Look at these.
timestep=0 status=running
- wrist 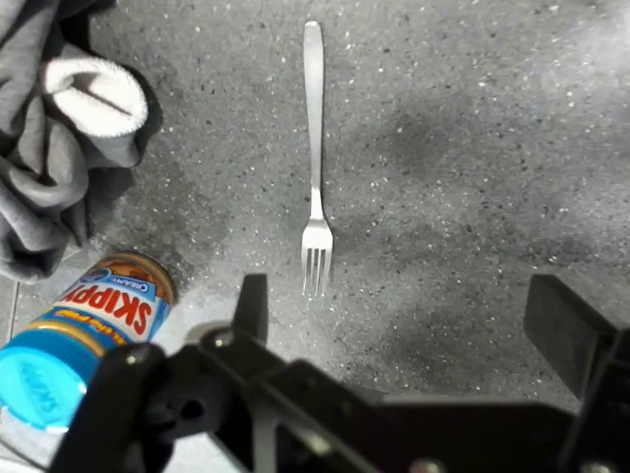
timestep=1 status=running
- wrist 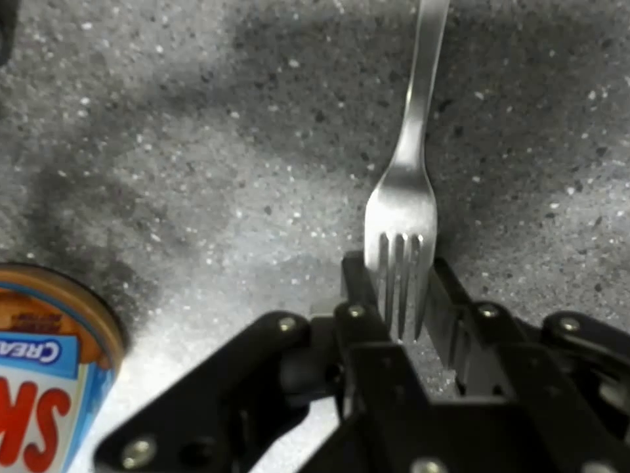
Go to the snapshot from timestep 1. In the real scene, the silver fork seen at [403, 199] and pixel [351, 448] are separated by 90 mm, point to point.
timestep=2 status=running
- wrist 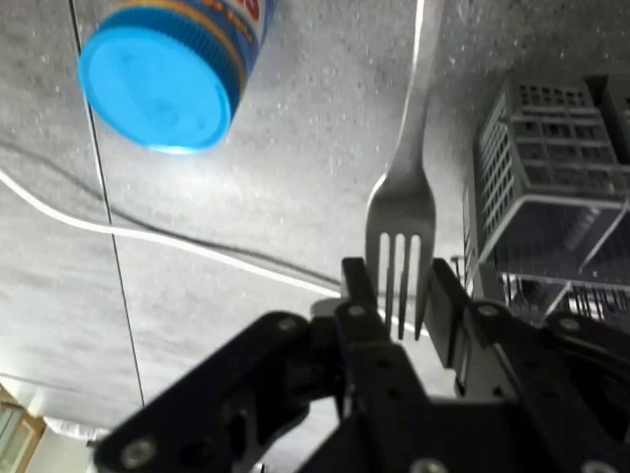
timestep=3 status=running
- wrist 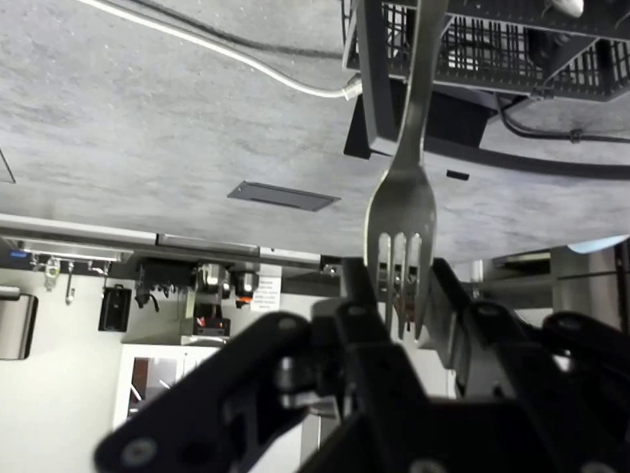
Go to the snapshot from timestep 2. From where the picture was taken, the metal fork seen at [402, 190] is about 164 mm away.
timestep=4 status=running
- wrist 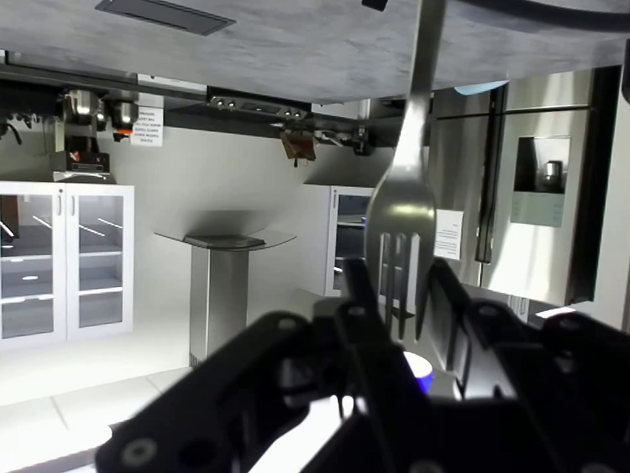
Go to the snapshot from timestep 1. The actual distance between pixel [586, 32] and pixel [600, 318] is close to 103 mm.
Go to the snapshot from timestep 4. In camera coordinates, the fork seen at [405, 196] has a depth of 162 mm.
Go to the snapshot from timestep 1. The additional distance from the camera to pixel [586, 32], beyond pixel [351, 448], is 47 mm.
